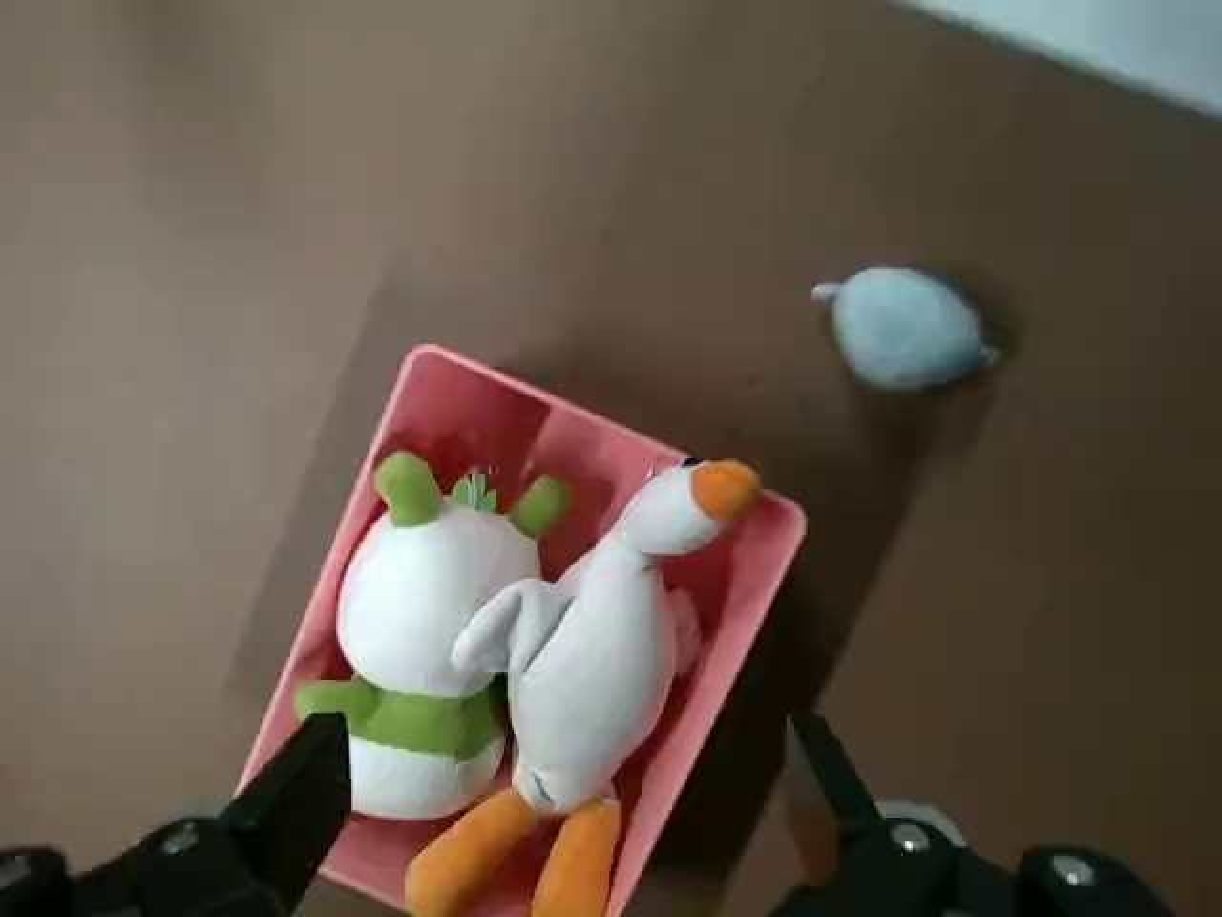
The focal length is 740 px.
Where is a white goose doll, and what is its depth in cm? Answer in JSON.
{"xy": [587, 650], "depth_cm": 42.7}
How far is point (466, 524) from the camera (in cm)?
43.7
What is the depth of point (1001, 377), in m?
0.485
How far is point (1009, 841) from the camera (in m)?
0.512
